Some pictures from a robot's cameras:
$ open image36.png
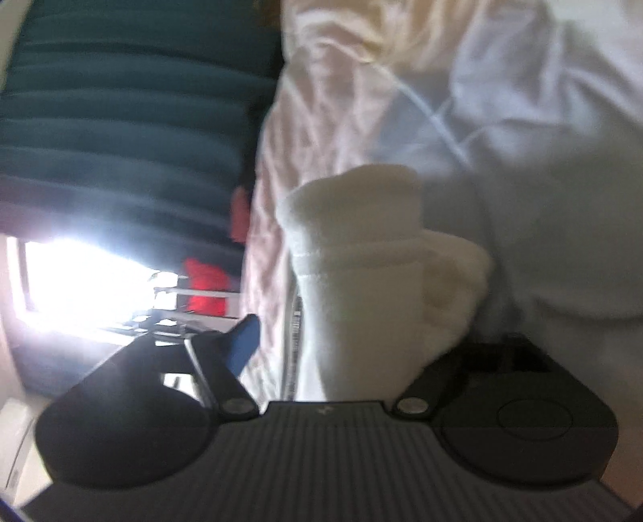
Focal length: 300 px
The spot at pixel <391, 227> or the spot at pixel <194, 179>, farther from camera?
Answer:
The spot at pixel <194, 179> sits farther back.
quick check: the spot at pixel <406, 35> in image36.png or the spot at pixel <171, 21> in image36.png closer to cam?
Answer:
It looks like the spot at pixel <406, 35> in image36.png is nearer.
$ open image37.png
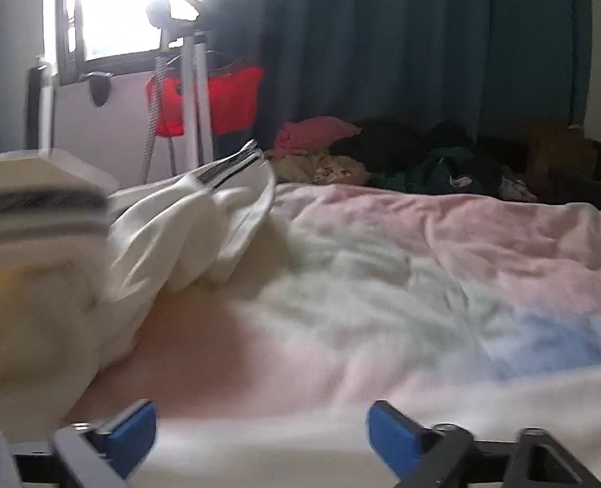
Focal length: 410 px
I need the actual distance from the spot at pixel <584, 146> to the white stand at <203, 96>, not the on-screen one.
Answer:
Roughly 55.2 inches.
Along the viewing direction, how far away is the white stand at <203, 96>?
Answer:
That's 43.9 inches.
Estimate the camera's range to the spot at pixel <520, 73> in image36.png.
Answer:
Somewhere near 3.5 inches.
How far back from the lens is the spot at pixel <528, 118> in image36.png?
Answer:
3.6 inches or so.
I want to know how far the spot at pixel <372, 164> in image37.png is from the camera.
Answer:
Roughly 48.0 inches from the viewpoint.
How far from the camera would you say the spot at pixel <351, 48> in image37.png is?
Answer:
That's 56.9 inches.
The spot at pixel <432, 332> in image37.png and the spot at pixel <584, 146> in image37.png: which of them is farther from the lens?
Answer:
The spot at pixel <584, 146> in image37.png, it's more distant.
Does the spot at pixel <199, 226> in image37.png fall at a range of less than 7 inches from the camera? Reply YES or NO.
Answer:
NO.
